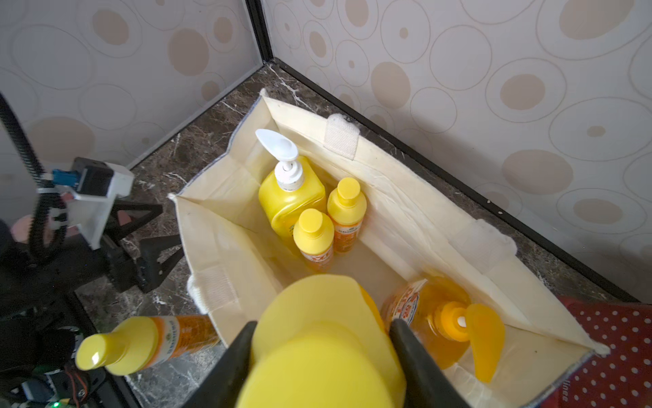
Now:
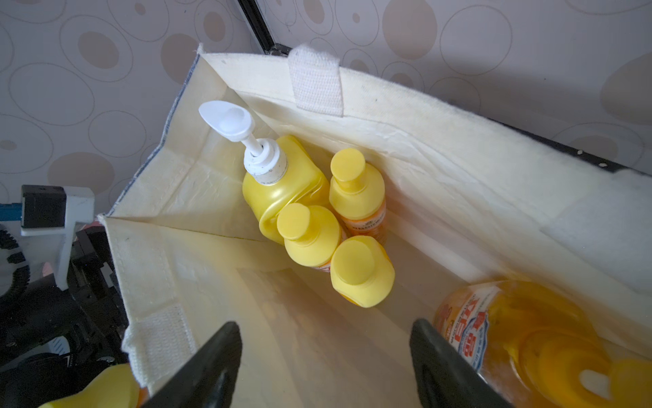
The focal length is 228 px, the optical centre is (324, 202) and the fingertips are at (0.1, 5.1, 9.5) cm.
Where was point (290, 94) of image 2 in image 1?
[321, 138]
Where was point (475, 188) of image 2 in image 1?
[421, 216]
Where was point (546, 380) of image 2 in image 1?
[444, 324]
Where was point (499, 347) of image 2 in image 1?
[423, 311]
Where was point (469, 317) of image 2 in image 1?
[408, 297]
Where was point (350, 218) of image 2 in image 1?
[341, 224]
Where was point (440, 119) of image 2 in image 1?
[409, 178]
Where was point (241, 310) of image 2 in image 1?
[258, 277]
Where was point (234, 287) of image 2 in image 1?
[252, 261]
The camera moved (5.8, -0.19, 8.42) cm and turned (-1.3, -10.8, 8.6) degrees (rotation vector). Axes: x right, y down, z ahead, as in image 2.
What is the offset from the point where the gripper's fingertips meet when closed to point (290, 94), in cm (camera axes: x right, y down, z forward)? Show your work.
Match in image 1: (321, 138)
Lens distortion: small
Without the rotation = (321, 138) rotated by (1.3, 10.8, -8.6) degrees = (354, 130)
Shift in x = 354 − 290 = 64 px
Pixels from centre = 354 − 324 = 30 px
Depth = (focal length × move right − pixels from centre × move ahead) ÷ shift = (228 × 5.8 − 30 × 8.42) ÷ 64 = (1322.4 − 252.6) ÷ 64 = 1069.8 ÷ 64 = 16.7 cm
Right of the camera ≈ -2.5 cm
Down from the camera ≈ -7.4 cm
From the fingertips = (right, down, depth) − fingertips = (-2.5, -7.4, 16.7) − (0.1, 5.1, 9.5) = (-2.6, -12.5, 7.2) cm
Between the fingers? no
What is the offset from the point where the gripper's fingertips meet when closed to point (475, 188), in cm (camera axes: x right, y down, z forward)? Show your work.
Match in image 1: (421, 216)
Lens distortion: small
Without the rotation = (421, 216) rotated by (1.3, 10.8, -8.6) degrees = (477, 192)
Shift in y = 192 − 188 = 4 px, too small to triangulate
Depth by eye ≈ 13.0 cm
Right of the camera = (x − centre x) × depth ÷ focal length = (475 − 324) × 13.0 ÷ 228 = 8.6 cm
Down from the camera = (y − centre y) × depth ÷ focal length = (188 − 202) × 13.0 ÷ 228 = -0.8 cm
From the fingertips = (right, down, depth) − fingertips = (8.6, -0.8, 13.0) − (0.1, 5.1, 9.5) = (8.5, -5.9, 3.5) cm
Between the fingers? no
